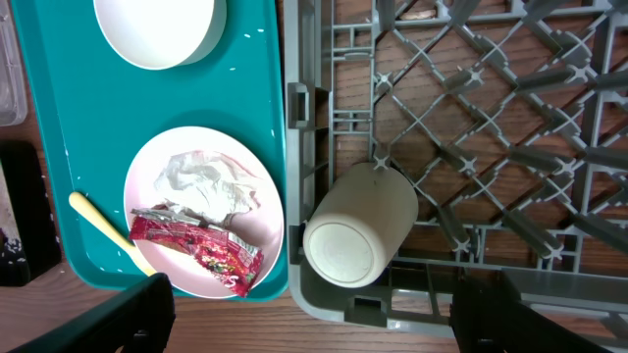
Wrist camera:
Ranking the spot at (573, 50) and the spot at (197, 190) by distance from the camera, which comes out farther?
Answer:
spot at (197, 190)
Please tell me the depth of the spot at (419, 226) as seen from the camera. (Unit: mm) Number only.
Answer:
294
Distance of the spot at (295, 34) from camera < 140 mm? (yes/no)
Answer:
no
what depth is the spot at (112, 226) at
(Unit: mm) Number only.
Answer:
381
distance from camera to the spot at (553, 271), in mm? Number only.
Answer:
262
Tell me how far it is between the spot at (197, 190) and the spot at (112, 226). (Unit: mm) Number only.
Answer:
164
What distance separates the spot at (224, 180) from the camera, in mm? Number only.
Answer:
305
